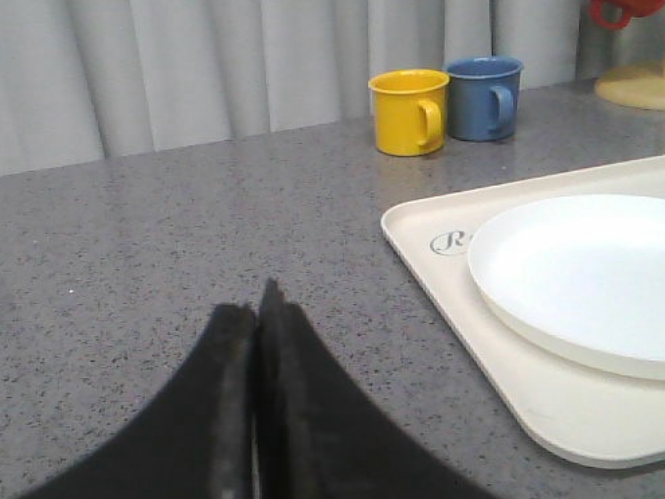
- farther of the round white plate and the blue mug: The blue mug.
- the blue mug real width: 0.063 m.
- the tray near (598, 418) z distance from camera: 0.317 m.
